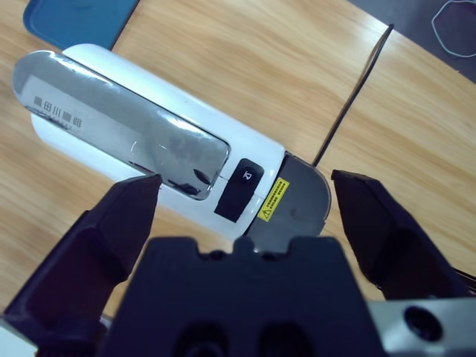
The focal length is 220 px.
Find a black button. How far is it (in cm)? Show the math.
Position in the image: (247, 175)
Opposite edges: (226, 217), (253, 162)
Size in the image = √((253 - 226)² + (217 - 162)²) = 61 px
Real size ≈ 4.6 cm
Depth = focal length × real size / size in the image = 220 × 4.6 / 61 = 16.6 cm
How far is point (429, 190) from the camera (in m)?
0.395
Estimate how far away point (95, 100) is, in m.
0.157
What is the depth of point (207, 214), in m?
0.172
